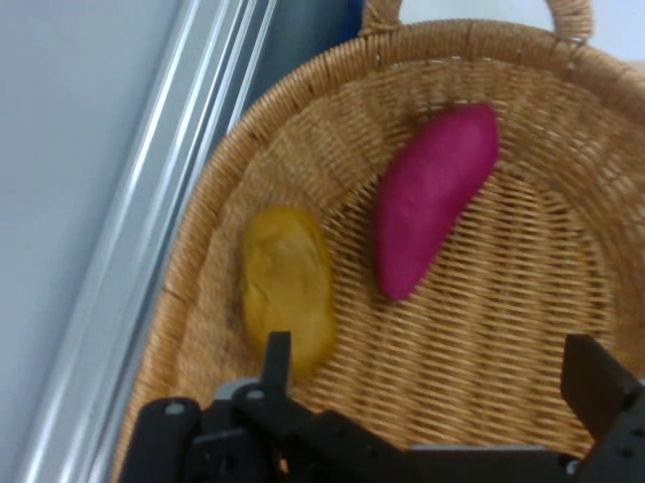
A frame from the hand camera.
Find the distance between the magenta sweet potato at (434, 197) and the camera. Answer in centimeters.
Approximately 31.4 cm.
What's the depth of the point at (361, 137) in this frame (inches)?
Approximately 14.0 in.
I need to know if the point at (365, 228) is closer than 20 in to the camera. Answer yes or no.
Yes.
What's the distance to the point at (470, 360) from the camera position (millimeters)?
Approximately 322 mm.
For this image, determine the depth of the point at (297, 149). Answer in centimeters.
Approximately 35.0 cm.
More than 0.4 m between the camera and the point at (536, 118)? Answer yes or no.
No.
